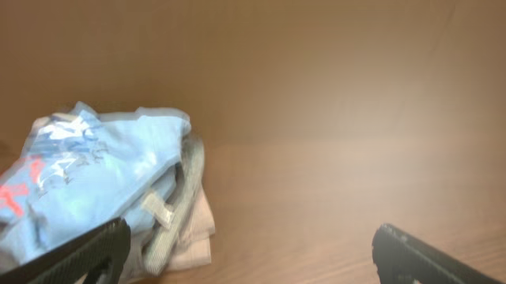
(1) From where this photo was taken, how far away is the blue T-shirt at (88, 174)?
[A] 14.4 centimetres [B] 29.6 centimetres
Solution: [B]
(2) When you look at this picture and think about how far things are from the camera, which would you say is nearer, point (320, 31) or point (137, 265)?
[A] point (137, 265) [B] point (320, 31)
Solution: [A]
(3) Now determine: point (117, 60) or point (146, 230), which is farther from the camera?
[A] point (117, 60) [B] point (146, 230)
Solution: [A]
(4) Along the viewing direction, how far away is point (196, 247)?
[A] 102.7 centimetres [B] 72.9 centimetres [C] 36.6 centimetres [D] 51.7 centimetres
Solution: [C]
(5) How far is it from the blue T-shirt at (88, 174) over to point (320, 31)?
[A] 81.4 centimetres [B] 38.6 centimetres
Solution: [B]
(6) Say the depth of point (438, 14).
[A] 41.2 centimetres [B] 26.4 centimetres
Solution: [A]
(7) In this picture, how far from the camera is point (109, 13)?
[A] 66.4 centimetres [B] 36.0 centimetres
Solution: [B]
